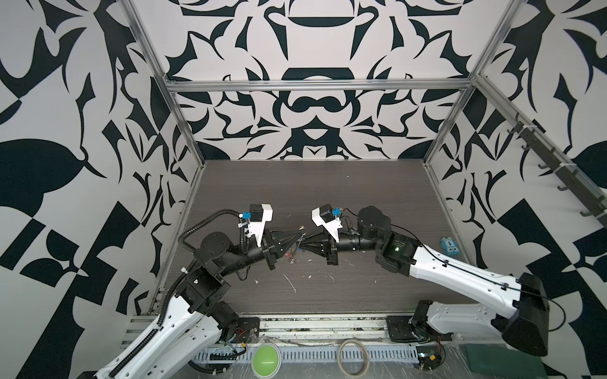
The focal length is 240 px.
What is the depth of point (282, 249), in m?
0.57
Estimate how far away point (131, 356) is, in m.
0.42
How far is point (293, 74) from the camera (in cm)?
92.9
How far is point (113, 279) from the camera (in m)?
0.70
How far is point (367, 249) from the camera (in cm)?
57.4
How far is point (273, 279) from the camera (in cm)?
86.3
